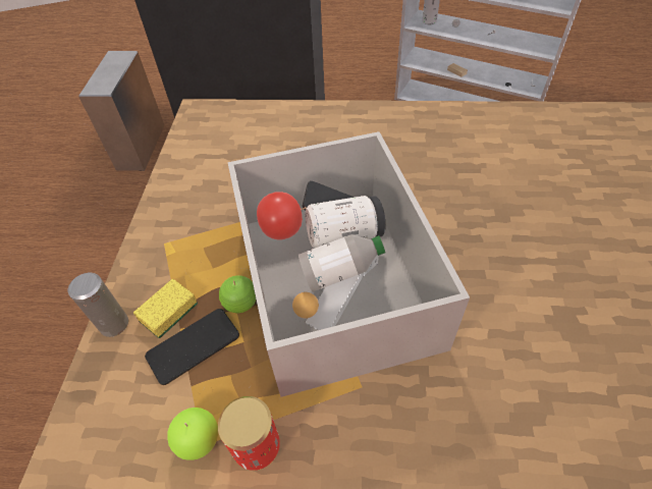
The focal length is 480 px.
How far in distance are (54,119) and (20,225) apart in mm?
691

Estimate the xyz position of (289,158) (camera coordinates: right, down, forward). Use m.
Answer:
(-0.069, -0.165, 0.918)

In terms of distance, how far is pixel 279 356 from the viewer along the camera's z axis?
67.7cm

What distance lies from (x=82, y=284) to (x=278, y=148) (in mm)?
576

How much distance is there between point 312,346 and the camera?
68.2cm

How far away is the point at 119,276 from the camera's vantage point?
0.953 meters

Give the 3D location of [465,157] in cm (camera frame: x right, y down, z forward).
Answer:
(33.0, -20.7, 113.6)

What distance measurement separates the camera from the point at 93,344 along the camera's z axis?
86.0 centimetres

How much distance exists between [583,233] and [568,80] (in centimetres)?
172.5

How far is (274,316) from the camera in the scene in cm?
88.0

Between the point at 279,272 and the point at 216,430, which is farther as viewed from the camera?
the point at 279,272

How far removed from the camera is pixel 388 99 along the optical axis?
7.608 ft

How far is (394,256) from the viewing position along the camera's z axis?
956mm

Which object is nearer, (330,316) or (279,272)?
(330,316)

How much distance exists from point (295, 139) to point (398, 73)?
1.201 m

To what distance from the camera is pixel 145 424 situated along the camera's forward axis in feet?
2.517
